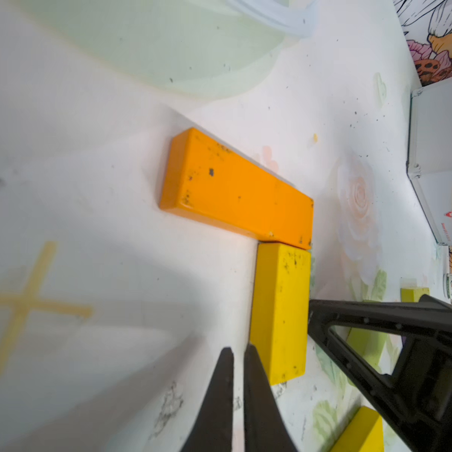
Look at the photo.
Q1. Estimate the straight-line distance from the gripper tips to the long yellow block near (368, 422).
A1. 165 mm

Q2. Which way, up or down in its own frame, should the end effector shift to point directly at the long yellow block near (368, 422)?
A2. down

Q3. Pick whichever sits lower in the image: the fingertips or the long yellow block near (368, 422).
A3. the long yellow block near (368, 422)

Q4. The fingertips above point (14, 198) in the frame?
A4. no

